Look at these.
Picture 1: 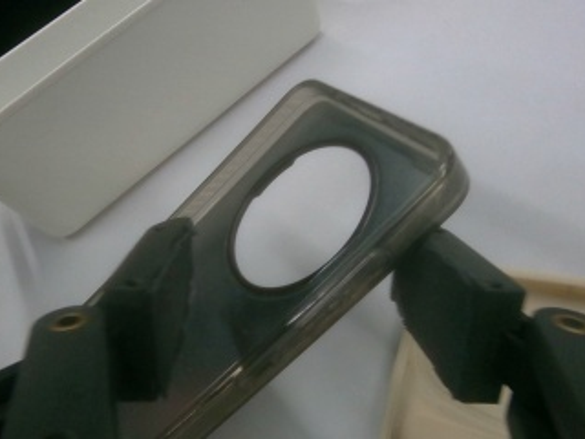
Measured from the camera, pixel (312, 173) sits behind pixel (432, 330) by 146 millimeters.
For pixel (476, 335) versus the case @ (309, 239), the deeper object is the case @ (309, 239).
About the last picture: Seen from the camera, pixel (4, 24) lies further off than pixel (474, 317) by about 528 millimeters.
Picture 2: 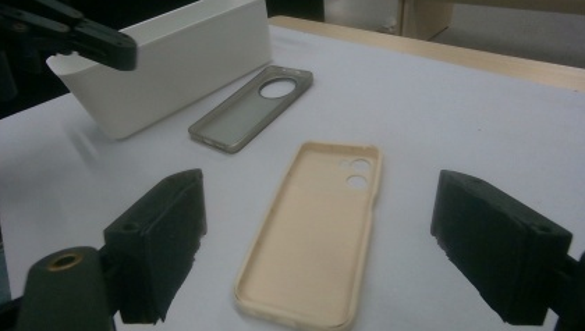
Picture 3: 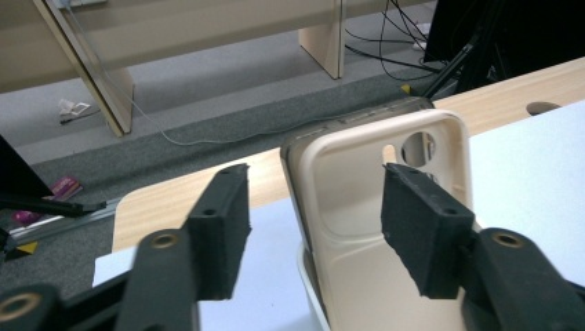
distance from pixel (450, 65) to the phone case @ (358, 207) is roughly 1467 millimeters
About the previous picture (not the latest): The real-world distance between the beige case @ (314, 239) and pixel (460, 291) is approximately 99 millimeters.
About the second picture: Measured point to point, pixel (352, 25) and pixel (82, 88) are 2348 millimeters apart.
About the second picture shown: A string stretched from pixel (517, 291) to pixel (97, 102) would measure 387 millimeters.
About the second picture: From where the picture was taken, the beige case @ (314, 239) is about 227 millimeters away.
